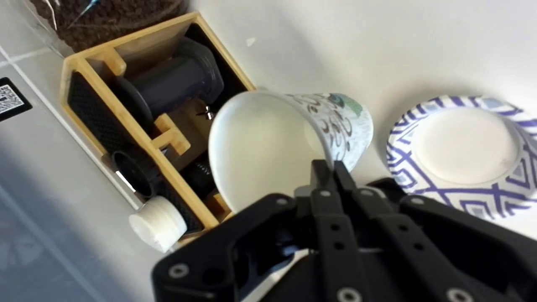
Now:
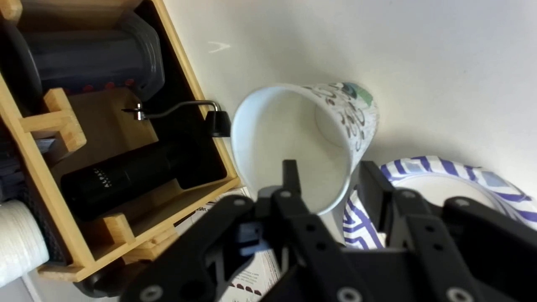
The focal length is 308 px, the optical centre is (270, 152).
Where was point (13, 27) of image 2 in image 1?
[122, 79]
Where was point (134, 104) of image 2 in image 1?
[203, 108]
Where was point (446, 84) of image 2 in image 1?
[445, 37]
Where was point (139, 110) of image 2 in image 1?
[208, 112]
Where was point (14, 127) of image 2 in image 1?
[149, 147]
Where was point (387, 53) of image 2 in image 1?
[393, 23]
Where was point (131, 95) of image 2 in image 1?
[198, 102]
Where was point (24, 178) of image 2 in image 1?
[162, 179]
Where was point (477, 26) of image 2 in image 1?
out of view
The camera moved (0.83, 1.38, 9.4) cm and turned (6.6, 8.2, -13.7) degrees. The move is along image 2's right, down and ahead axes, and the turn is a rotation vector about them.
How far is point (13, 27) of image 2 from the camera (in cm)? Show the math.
In image 1: (122, 79)
Lens distortion: small
With the camera's turn undone = (122, 79) rotated by (-6.6, -8.2, 13.7) degrees = (88, 71)
Parallax in x = 88 − 13 = 75 px
Pixels from centre = 88 − 270 = -182 px
Depth = (focal length × move right − pixels from centre × move ahead) / parallax = (308 × 0.83 − (-182) × 9.4) / 75 = (255.64 − (-1710.8)) / 75 = 1966.44 / 75 = 26.2 cm
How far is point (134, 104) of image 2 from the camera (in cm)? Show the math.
In image 1: (203, 108)
Lens distortion: small
With the camera's turn undone = (203, 108) rotated by (-6.6, -8.2, 13.7) degrees = (165, 122)
Parallax in x = 165 − 134 = 31 px
Pixels from centre = 165 − 270 = -105 px
Depth = (focal length × move right − pixels from centre × move ahead) / parallax = (308 × 0.83 − (-105) × 9.4) / 31 = (255.64 − (-987)) / 31 = 1242.64 / 31 = 40.1 cm
